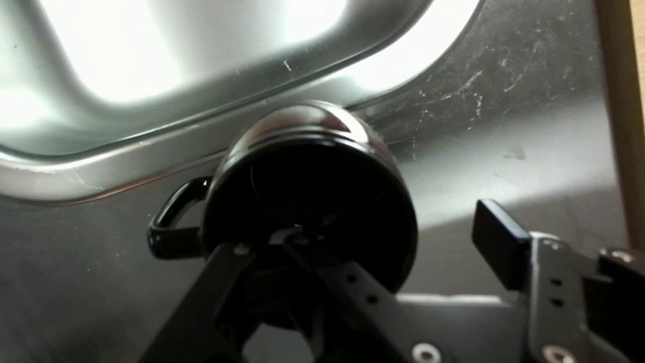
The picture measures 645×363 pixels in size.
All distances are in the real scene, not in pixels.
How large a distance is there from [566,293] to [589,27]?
0.217m

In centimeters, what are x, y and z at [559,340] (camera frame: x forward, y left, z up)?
(7.3, -4.6, -3.1)

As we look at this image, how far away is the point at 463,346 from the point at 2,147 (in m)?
0.288

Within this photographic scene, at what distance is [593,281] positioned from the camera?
0.367ft

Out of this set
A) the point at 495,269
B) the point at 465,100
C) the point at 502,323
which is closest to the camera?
the point at 502,323

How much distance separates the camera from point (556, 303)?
8.7 centimetres

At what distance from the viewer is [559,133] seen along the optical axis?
24.7cm

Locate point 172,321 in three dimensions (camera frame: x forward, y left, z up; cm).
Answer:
(8.5, 3.5, -3.2)

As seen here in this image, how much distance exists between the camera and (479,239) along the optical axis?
161mm

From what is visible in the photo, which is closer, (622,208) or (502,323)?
(502,323)

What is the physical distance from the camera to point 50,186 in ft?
0.732

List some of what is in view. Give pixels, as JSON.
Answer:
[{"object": "mug", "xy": [312, 121]}]

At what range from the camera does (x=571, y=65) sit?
23.8cm

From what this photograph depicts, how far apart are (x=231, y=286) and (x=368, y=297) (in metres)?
0.036

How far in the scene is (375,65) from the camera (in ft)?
0.705

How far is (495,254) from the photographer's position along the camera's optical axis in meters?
0.145

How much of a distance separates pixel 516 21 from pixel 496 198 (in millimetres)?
114

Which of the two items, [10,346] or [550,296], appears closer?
[550,296]
